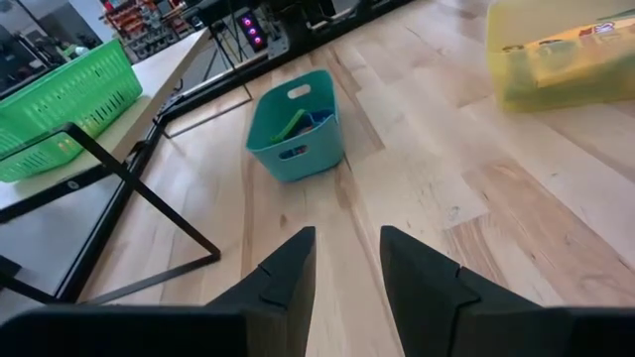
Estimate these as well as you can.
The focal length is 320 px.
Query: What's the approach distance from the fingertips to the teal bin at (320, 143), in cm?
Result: 22.6 cm
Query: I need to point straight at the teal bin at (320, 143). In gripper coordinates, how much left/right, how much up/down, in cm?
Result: left by 1.0 cm and down by 2.0 cm
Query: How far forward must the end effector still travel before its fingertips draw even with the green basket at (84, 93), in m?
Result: 0.195 m
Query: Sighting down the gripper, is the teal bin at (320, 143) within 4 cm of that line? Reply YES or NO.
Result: YES
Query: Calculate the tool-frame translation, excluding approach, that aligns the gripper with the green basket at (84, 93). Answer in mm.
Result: left by 220 mm and up by 32 mm
